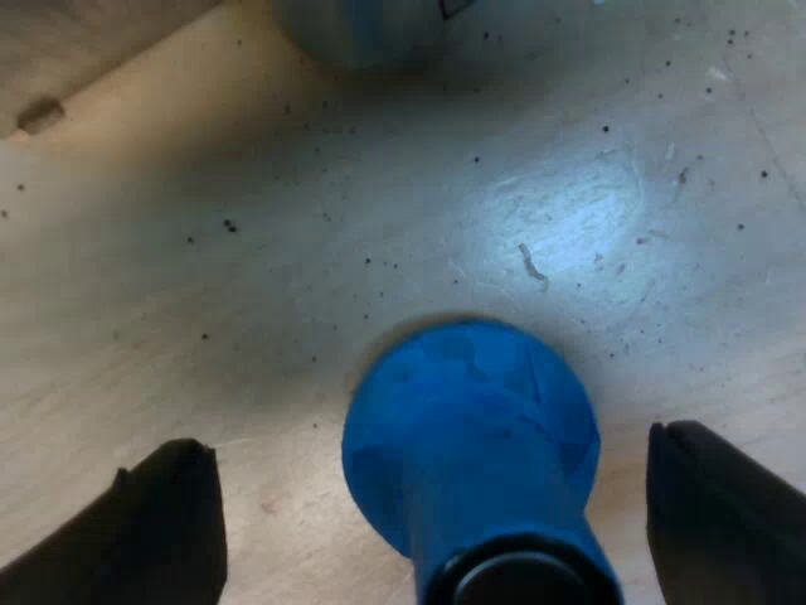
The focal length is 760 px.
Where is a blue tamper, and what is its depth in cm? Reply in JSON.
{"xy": [471, 441], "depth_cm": 11.2}
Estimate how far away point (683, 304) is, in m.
0.154
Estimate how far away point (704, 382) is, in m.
0.157
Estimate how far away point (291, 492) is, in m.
0.158
